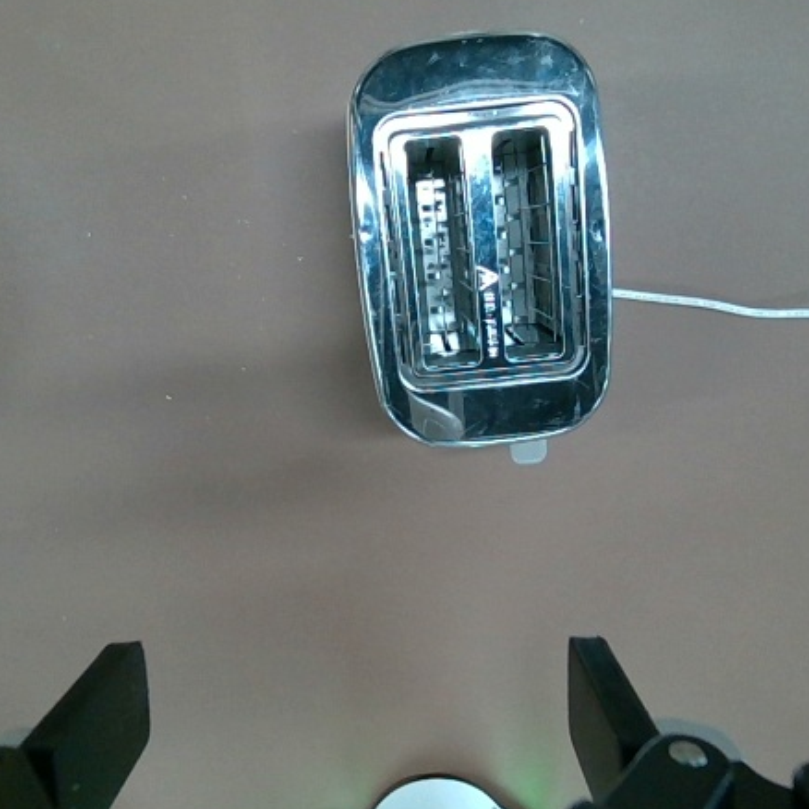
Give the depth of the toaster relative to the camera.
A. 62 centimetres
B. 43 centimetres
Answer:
B.
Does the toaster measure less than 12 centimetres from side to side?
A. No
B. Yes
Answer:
A.
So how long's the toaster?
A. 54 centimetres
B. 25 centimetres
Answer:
B.
